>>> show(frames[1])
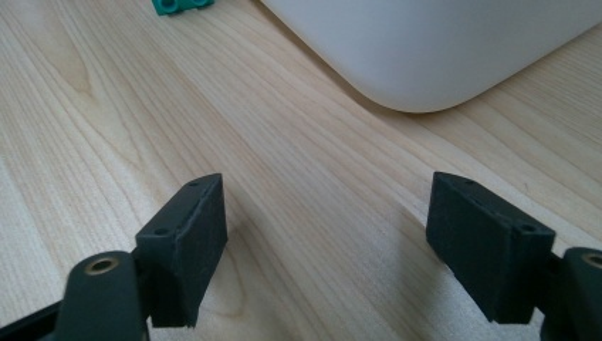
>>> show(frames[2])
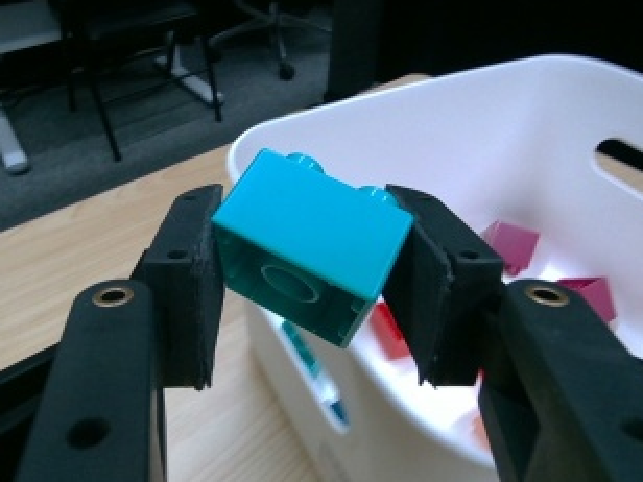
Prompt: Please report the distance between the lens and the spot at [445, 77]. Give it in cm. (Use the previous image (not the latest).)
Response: 11 cm

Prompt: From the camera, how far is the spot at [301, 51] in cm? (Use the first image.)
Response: 15 cm

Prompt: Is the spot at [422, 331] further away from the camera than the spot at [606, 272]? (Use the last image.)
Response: nope

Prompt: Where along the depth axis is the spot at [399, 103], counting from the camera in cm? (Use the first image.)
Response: 12 cm

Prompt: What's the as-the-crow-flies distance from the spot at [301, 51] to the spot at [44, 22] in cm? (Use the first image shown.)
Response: 14 cm

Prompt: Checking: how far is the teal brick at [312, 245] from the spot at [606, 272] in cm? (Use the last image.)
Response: 32 cm

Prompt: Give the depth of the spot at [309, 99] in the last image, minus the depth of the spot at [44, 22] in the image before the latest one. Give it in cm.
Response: 181 cm

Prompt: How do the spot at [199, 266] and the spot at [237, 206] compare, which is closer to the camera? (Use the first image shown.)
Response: the spot at [199, 266]

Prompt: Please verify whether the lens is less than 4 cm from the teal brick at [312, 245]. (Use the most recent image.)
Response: nope

